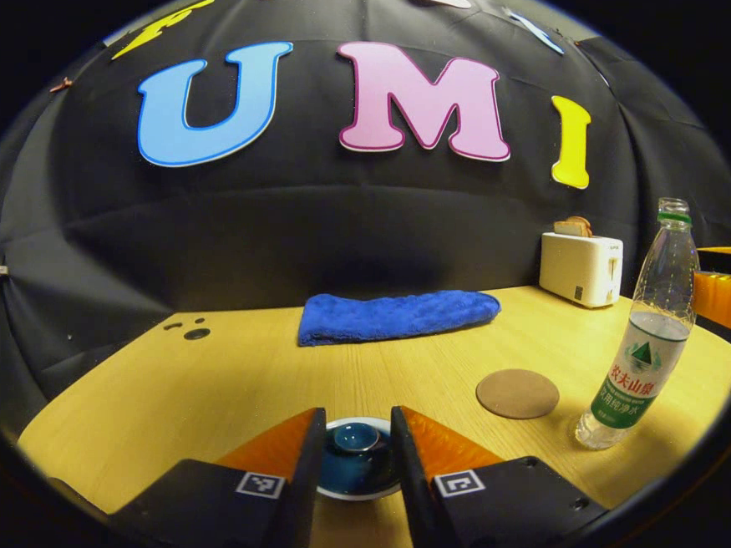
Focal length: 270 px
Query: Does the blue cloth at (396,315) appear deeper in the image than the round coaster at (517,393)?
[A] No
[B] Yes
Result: [B] Yes
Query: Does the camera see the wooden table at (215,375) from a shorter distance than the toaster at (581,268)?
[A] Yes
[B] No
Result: [A] Yes
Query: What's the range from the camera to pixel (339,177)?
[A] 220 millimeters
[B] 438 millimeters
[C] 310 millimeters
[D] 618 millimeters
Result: [B] 438 millimeters
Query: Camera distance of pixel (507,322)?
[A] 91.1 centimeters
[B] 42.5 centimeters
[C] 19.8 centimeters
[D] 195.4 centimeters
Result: [B] 42.5 centimeters
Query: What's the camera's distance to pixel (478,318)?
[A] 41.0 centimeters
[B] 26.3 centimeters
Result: [A] 41.0 centimeters
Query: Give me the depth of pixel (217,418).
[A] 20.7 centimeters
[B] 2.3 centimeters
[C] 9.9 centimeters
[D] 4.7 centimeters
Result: [A] 20.7 centimeters
